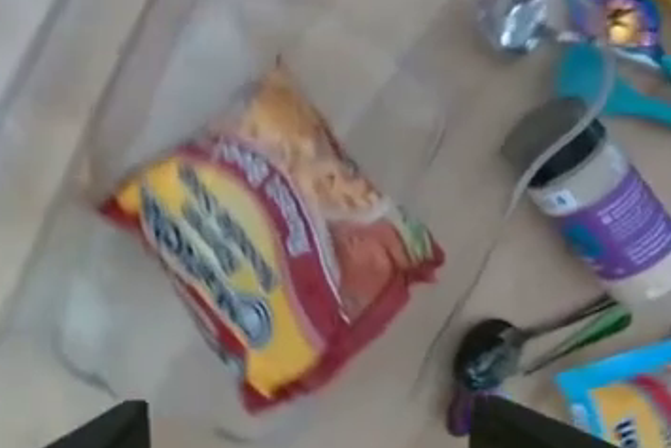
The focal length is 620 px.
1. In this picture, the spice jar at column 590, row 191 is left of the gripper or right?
right
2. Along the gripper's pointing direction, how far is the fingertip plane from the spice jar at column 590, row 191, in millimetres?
210
